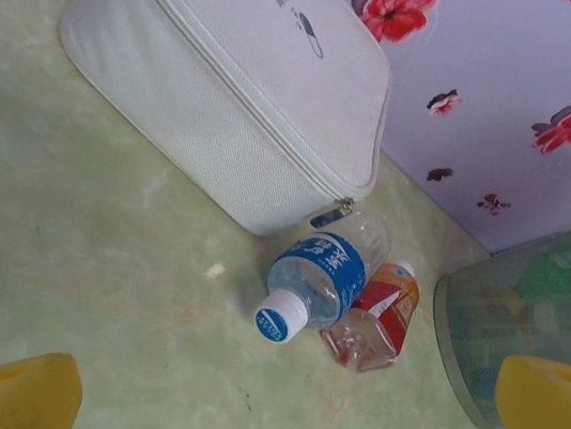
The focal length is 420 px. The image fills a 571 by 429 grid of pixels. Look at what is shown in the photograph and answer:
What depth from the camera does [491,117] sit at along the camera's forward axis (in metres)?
0.586

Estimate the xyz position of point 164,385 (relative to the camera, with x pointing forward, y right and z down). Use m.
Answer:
(0.235, -0.069, 0.097)

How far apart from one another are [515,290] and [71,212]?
0.458 metres

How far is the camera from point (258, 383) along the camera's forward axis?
0.935 feet

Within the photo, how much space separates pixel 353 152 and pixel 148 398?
0.208 metres

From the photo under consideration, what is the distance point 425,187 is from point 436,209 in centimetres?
4.8

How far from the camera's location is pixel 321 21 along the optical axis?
1.203 feet

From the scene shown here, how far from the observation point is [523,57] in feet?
1.678

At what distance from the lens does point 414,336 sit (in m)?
0.470

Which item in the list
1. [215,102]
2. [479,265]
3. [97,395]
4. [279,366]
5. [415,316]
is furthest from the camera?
[479,265]

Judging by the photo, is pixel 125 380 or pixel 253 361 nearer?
pixel 125 380

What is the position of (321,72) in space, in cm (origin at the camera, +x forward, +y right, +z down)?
(32.8, 2.8, -11.1)

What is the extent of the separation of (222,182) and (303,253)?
7.5cm

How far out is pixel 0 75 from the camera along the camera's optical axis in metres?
0.233

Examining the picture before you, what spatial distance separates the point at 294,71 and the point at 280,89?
32 millimetres

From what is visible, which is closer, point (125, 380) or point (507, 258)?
point (125, 380)

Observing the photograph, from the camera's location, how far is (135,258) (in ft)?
0.826

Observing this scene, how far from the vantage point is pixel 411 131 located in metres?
0.612

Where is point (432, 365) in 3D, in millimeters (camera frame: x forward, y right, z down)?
(476, 168, 172)

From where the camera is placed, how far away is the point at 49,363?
8.2 cm

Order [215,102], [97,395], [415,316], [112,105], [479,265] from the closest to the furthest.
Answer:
[97,395], [215,102], [112,105], [415,316], [479,265]

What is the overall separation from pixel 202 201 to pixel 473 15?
1.257ft

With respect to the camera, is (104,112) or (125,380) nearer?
(125,380)
